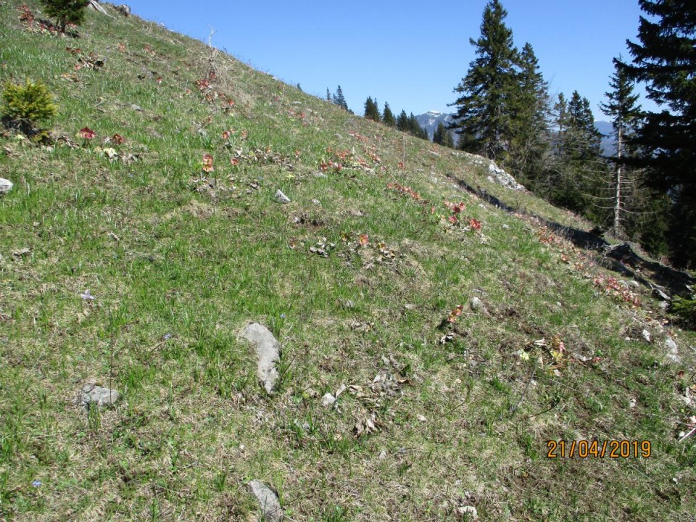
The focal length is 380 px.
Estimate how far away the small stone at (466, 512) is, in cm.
384.6
